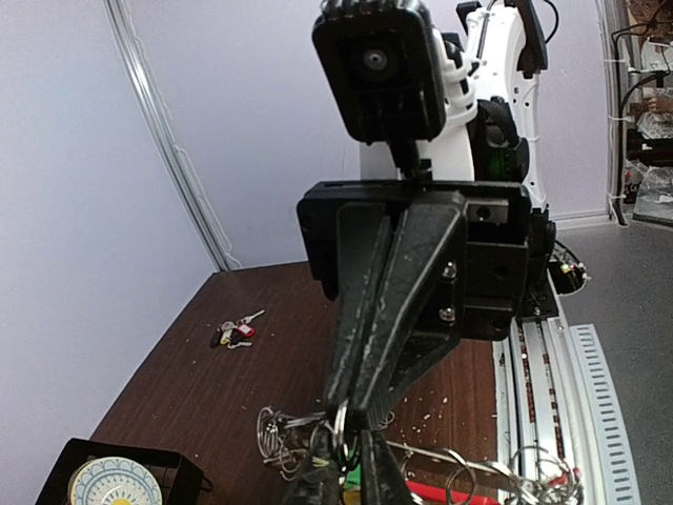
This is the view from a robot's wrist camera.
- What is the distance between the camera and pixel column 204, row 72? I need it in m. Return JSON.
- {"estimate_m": 0.686}
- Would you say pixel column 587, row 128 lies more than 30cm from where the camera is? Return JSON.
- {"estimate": true}
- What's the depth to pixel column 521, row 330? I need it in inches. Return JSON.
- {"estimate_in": 18.9}
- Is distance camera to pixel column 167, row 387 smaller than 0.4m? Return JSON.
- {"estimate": false}
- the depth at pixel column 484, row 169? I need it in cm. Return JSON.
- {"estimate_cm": 23.1}
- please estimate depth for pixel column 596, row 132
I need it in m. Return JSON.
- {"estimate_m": 0.558}
